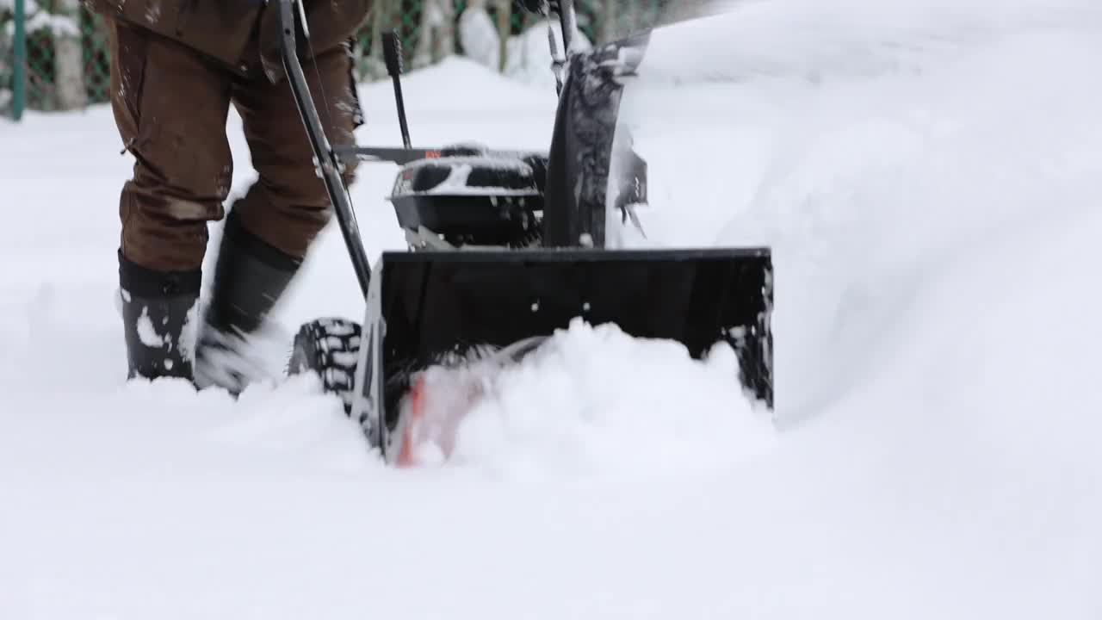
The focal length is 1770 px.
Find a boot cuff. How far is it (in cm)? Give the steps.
Pixel: (157, 281)
Opposite edges: (119, 275), (201, 287)
Apparent span = sqrt((201 - 119)**2 + (287 - 275)**2) = 83 px
Physical span ~ 14.0 cm
Distance = focal length * physical span / apparent span = 1770 * 14.0 / 83 = 298.6 cm
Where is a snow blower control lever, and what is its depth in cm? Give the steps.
Pixel: (396, 77)
Opposite edges: (389, 32), (406, 148)
Apparent span = sqrt((406 - 389)**2 + (148 - 32)**2) = 117 px
Physical span ~ 20.8 cm
Distance = focal length * physical span / apparent span = 1770 * 20.8 / 117 = 314.7 cm
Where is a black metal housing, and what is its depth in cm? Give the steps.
Pixel: (571, 291)
Opposite edges: (382, 308), (770, 298)
Apparent span = sqrt((770 - 382)**2 + (308 - 298)**2) = 388 px
Physical span ~ 57.4 cm
Distance = focal length * physical span / apparent span = 1770 * 57.4 / 388 = 261.9 cm
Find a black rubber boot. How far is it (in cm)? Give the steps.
Pixel: (241, 308)
Opposite edges: (224, 387), (256, 238)
Apparent span = sqrt((256 - 224)**2 + (387 - 238)**2) = 152 px
Physical span ~ 28.5 cm
Distance = focal length * physical span / apparent span = 1770 * 28.5 / 152 = 331.9 cm
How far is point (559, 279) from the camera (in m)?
2.605
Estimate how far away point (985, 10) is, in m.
3.267
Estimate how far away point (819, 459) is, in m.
2.504
